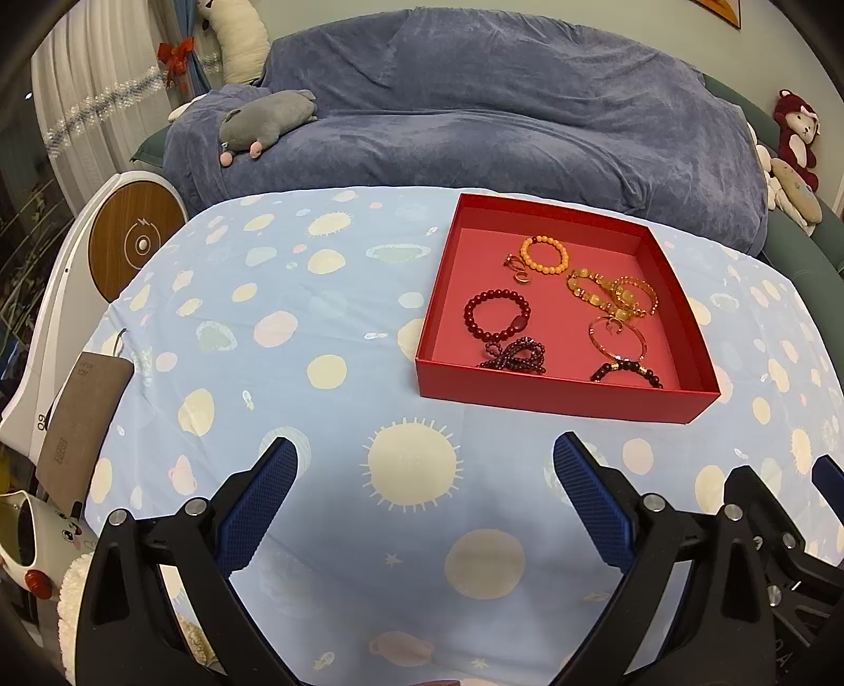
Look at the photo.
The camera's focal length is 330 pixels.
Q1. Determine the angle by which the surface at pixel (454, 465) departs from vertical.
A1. 90 deg

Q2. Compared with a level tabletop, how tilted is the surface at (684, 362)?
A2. 88 deg

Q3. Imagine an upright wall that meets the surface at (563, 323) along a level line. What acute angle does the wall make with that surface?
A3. 89 deg

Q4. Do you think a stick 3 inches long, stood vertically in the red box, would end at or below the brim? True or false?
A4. false

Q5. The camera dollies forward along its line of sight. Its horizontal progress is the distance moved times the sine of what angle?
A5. 39 deg

